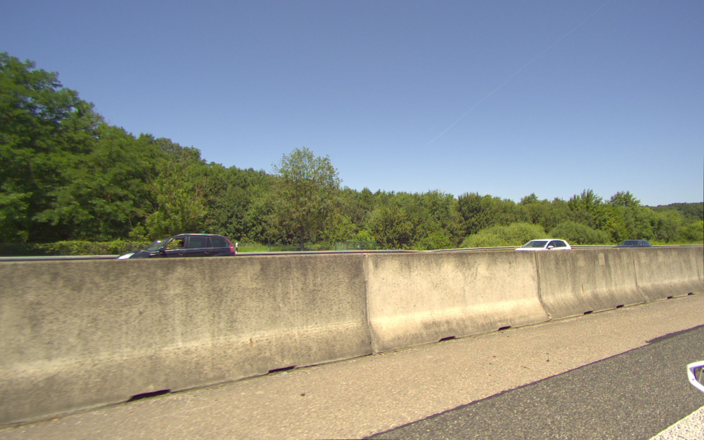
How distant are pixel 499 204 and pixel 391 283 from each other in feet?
205

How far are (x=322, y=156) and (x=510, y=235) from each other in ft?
80.2

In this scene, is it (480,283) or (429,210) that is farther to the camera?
(429,210)

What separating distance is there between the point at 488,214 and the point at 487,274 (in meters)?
56.9

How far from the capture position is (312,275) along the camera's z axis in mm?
4234

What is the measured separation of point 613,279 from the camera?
25.1ft

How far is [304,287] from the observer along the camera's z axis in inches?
162

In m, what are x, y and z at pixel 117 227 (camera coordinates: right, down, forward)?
(-31.83, 0.60, 48.47)

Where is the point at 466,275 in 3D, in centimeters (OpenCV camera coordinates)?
(169, 77, 545)

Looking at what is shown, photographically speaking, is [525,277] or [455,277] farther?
[525,277]

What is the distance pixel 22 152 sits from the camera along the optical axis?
4399cm

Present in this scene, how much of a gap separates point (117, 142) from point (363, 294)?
58476mm

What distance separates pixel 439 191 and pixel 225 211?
38.8 metres

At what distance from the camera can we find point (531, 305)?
609 cm

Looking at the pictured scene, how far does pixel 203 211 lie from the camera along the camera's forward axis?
90.9ft

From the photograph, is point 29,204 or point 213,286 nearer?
point 213,286

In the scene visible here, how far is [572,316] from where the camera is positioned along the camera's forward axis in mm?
6171

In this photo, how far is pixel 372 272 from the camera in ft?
15.1

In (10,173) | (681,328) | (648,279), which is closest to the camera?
(681,328)

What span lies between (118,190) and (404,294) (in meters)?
55.0

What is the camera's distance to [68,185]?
46.9 meters

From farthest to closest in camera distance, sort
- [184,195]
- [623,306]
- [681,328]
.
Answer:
1. [184,195]
2. [623,306]
3. [681,328]

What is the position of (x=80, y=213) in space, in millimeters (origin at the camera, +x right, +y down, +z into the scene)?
(-34496, -1080, 45445)
